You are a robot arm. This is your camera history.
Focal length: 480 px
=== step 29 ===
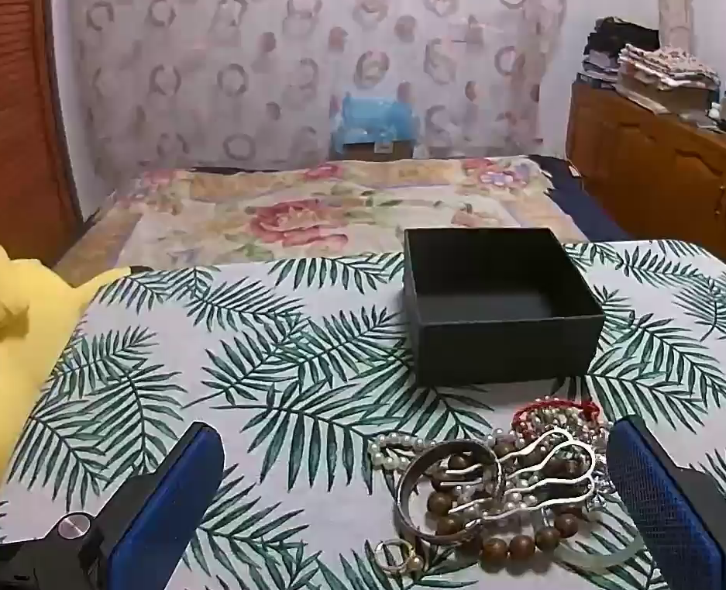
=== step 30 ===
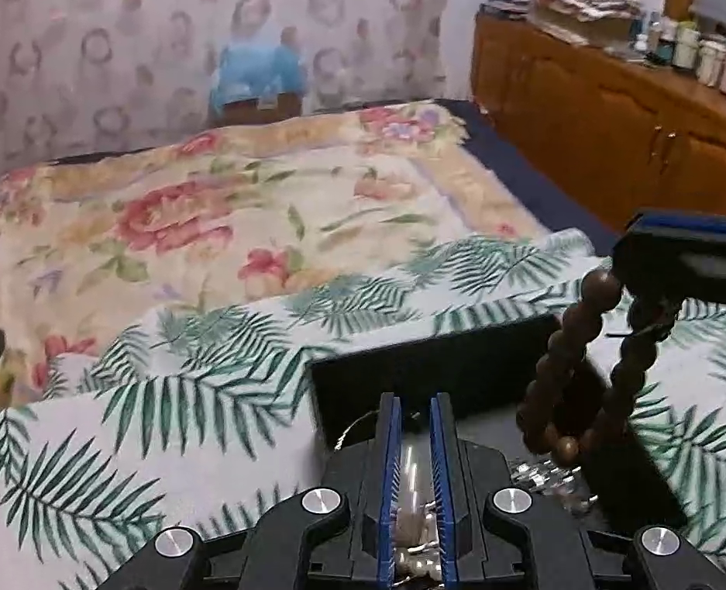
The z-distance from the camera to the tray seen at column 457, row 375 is 9 in.
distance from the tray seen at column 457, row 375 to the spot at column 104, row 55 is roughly 76 in
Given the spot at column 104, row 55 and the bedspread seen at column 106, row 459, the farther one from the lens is the spot at column 104, row 55.
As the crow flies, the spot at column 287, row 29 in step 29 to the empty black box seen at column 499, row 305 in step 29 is 76 in.
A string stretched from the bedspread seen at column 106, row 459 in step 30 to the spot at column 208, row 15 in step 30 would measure 73 in.
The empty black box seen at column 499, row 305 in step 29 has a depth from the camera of 16 in.
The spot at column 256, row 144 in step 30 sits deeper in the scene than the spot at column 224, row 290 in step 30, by 17 in.
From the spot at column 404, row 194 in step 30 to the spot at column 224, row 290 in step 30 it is 18 in.
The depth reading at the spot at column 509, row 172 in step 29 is 58 in.
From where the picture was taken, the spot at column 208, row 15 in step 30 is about 62 in away.
